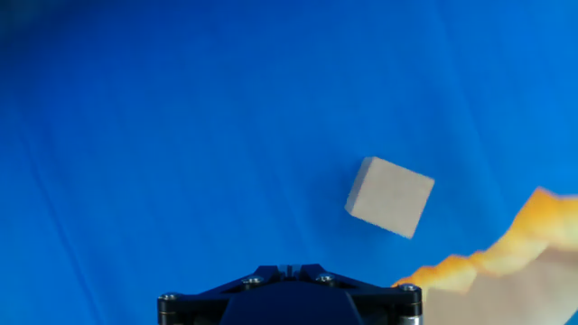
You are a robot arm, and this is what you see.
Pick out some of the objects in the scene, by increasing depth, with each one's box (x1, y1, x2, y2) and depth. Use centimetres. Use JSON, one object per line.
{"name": "beige wooden cube", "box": [345, 157, 434, 238], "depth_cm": 37.1}
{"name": "orange and beige object", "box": [395, 188, 578, 325], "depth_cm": 42.0}

